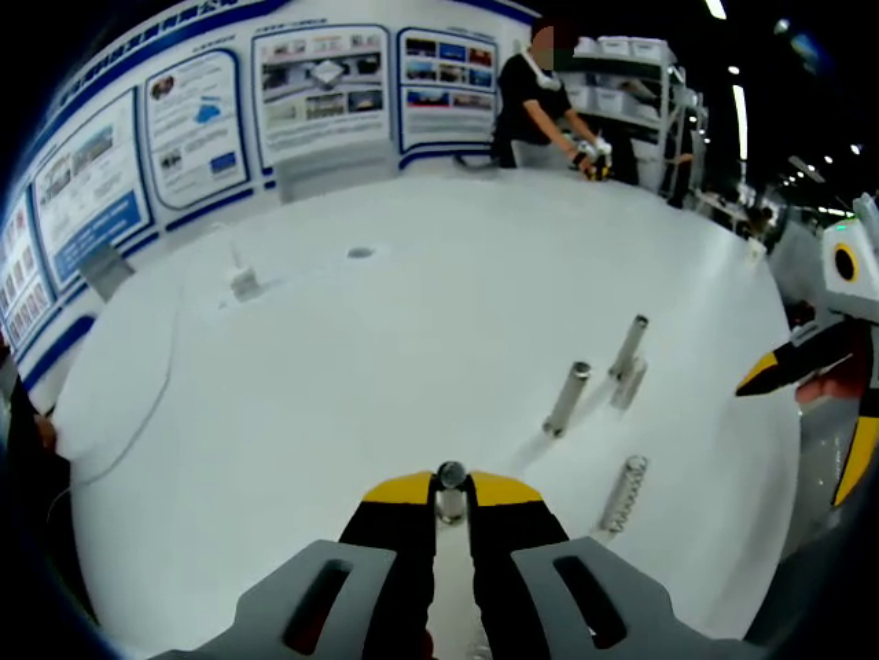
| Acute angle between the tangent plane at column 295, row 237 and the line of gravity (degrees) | 90 |
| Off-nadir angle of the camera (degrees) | 51 |
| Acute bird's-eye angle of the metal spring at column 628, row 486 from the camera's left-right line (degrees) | 50 |
